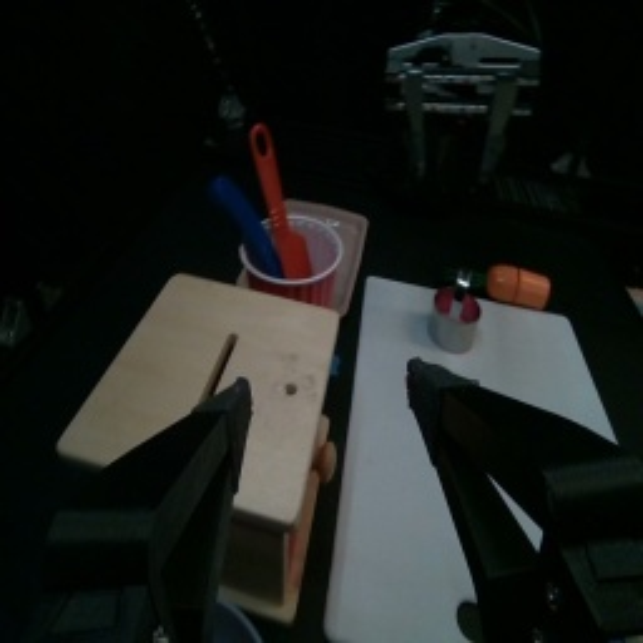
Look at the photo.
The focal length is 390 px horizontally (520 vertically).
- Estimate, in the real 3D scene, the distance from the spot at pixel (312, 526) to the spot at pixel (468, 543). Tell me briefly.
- Around 23.7 centimeters.
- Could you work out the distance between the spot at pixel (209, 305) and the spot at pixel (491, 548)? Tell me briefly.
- 24.5 centimeters or so.
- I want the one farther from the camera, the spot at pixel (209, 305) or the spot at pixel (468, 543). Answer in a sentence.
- The spot at pixel (209, 305) is the farther one.
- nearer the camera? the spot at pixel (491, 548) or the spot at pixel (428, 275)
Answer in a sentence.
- The spot at pixel (491, 548) is closer.
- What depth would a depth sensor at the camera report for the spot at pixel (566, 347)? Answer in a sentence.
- It's 49.2 centimeters away.
